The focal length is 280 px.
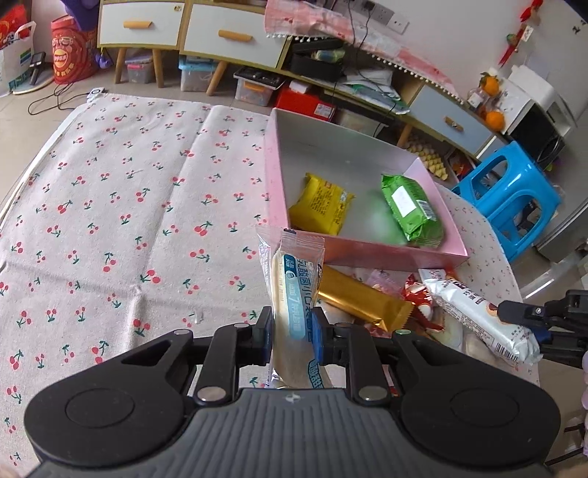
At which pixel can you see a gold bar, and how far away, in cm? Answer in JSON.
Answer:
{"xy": [362, 300], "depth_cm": 21.7}

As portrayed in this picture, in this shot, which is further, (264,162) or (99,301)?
(264,162)

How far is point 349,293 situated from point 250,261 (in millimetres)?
90

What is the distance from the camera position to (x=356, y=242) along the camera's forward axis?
0.233 metres

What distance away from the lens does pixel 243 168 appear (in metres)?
0.299

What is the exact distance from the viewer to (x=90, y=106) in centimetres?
27.7

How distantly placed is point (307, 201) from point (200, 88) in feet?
3.212

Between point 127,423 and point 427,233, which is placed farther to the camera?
point 427,233

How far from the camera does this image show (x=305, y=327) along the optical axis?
135 mm

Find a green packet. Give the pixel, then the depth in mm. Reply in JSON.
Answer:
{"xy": [413, 206], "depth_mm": 312}

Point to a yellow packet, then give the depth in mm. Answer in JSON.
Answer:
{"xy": [322, 204], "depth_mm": 271}

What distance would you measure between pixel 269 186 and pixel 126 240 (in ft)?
0.497

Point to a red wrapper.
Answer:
[417,300]

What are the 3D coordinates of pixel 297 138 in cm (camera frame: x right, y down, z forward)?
(0.8, -15.2, 35.3)

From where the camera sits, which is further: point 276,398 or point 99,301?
point 99,301

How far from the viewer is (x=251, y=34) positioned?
71.7 centimetres

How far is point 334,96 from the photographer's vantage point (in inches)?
36.34

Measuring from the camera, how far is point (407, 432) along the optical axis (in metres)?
0.045

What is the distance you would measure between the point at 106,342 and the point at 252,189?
0.675ft

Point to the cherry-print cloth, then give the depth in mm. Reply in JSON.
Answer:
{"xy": [110, 221], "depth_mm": 210}

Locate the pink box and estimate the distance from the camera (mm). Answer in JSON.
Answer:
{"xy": [368, 254], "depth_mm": 254}

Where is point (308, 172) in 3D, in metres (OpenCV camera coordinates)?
(0.022, -0.097, 0.334)

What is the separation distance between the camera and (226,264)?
0.228 metres
